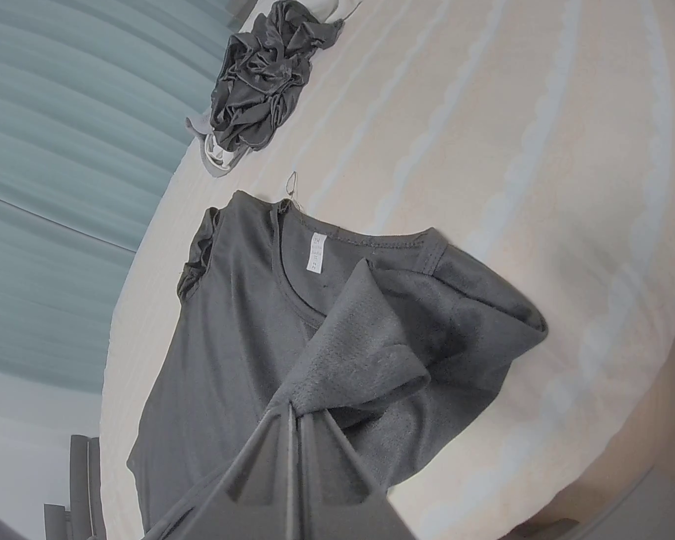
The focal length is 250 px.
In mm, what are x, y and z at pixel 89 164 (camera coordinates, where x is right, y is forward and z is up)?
(-1394, 975, 636)

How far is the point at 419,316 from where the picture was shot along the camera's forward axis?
137mm

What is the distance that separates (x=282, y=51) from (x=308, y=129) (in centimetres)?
21.4

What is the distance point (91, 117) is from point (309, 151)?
158.8 cm

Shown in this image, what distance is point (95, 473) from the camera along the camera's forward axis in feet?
3.456

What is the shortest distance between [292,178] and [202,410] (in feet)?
0.950

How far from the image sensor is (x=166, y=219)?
2.518 ft

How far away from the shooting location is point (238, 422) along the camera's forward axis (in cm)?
20.0

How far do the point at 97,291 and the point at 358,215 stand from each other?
205.1cm

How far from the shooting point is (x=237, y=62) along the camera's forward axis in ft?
1.203

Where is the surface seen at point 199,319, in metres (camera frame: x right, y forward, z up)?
(-0.182, 0.305, -0.066)

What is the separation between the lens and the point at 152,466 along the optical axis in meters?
0.271

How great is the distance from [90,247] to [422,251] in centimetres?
193.2

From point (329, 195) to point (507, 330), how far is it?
0.182 metres

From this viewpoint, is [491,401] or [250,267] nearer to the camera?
[491,401]

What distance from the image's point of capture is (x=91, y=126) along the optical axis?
35.01 inches

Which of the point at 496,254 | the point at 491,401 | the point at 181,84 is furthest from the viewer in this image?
the point at 181,84

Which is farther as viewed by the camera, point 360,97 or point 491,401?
point 360,97

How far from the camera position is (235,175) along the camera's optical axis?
419 millimetres

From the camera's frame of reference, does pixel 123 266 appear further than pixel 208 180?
Yes

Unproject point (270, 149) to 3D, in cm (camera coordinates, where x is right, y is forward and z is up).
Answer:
(-9.8, 35.9, 18.5)

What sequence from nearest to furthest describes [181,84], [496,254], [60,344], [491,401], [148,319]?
[491,401] < [496,254] < [148,319] < [181,84] < [60,344]

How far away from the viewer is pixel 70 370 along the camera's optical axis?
4.510 feet
